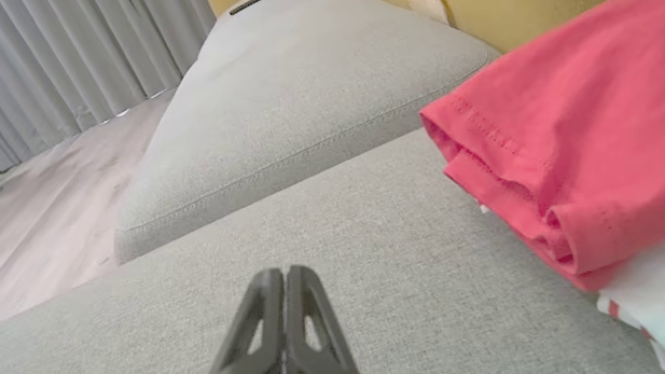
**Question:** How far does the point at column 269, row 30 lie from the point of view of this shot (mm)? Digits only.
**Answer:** 1250

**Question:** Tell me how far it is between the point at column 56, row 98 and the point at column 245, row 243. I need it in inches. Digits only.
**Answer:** 151

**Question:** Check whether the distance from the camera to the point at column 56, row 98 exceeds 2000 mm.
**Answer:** yes

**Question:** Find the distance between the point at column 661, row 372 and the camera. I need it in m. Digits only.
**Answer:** 0.18

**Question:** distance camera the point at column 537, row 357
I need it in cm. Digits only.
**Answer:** 20

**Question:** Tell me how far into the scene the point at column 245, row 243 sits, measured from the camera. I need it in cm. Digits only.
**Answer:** 37

